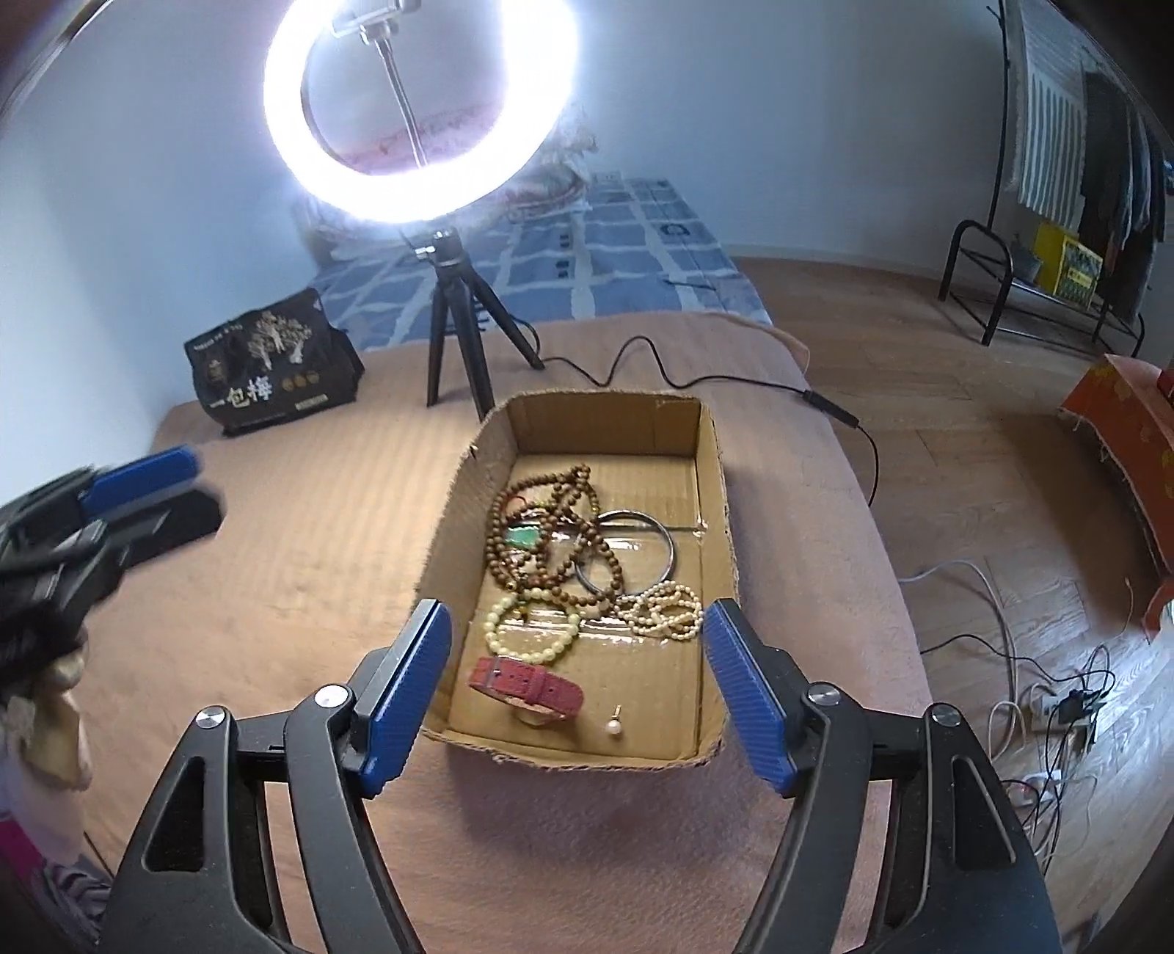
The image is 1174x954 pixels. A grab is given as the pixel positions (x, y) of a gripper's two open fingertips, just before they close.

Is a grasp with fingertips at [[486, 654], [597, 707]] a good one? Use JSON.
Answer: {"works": true}

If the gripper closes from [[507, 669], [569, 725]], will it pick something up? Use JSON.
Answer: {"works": false, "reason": "finger_hits_object"}

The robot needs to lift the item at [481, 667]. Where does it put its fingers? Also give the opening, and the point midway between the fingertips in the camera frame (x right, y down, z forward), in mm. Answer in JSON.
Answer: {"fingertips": [[517, 727], [542, 660]], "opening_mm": 42, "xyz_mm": [-26, 114, 231]}

